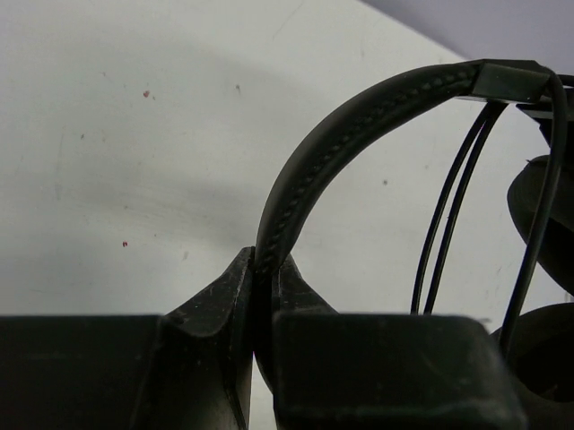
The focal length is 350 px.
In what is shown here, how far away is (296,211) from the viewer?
108mm

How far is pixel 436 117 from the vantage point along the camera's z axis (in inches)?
18.68

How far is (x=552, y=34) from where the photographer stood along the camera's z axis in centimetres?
44.2

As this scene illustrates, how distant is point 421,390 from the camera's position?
0.094 feet

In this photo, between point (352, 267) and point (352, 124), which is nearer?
point (352, 124)

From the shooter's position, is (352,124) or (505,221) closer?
(352,124)

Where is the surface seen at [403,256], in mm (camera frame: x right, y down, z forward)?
(153, 48, 438)

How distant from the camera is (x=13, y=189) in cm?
28.5

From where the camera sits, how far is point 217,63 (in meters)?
0.359

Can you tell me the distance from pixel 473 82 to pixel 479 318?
47.4 cm

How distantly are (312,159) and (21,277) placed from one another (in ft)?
0.953

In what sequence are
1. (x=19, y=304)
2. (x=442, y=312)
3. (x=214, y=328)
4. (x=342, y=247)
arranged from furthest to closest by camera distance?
(x=442, y=312)
(x=342, y=247)
(x=19, y=304)
(x=214, y=328)

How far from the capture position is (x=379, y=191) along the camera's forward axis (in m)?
0.429

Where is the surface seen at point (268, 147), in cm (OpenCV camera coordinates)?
(-1.2, -7.6, 37.5)

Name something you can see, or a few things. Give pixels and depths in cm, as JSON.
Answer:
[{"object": "headband", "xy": [359, 116], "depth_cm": 10.3}]

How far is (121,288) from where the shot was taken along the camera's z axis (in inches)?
12.27

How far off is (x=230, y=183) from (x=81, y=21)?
0.196 m

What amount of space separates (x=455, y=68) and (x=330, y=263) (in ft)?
1.015
